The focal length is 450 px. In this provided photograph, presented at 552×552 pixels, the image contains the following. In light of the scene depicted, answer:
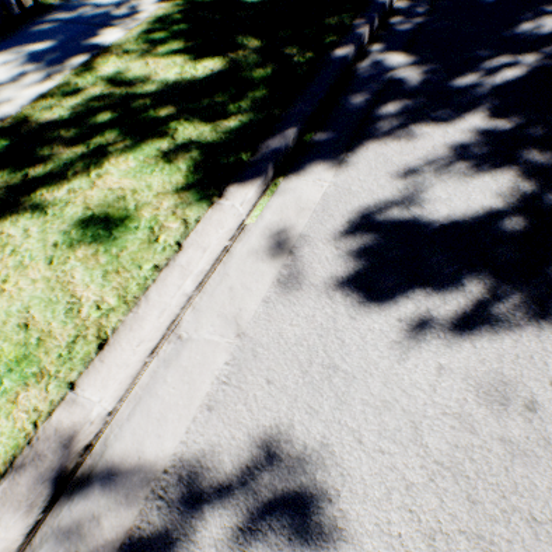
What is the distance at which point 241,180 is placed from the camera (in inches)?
112

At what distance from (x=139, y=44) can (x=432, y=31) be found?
2.59 m

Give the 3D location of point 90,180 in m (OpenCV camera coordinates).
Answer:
(-1.16, -0.59, 3.00)

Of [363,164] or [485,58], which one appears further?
[485,58]

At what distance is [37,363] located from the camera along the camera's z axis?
2098 millimetres

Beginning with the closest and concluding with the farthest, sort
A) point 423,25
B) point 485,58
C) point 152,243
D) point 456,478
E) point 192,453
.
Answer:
point 456,478
point 192,453
point 152,243
point 485,58
point 423,25

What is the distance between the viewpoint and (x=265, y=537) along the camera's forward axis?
1.59 meters

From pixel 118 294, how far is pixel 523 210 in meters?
2.30

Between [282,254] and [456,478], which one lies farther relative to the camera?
[282,254]

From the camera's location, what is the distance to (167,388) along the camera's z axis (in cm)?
207

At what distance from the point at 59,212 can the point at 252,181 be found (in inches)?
45.8

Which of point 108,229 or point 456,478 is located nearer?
point 456,478

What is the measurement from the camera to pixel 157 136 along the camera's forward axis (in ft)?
10.7

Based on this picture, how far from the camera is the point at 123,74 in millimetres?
3895

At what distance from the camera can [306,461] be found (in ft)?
5.78

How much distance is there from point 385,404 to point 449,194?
147 centimetres

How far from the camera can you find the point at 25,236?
106 inches

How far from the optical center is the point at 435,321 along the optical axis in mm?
2139

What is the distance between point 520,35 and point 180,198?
333cm

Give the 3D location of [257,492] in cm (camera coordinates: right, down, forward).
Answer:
(-7, 86, 171)

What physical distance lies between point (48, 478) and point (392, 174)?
2.48m

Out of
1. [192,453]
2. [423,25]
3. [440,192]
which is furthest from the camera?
[423,25]

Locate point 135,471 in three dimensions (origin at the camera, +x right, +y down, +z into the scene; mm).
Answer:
(-580, 816, 1826)
